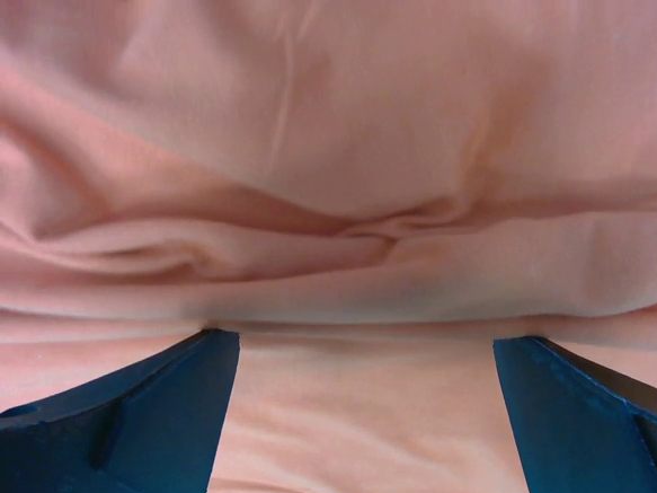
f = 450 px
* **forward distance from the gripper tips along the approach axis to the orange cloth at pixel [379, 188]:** 0.02 m
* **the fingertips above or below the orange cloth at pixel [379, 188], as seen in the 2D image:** below
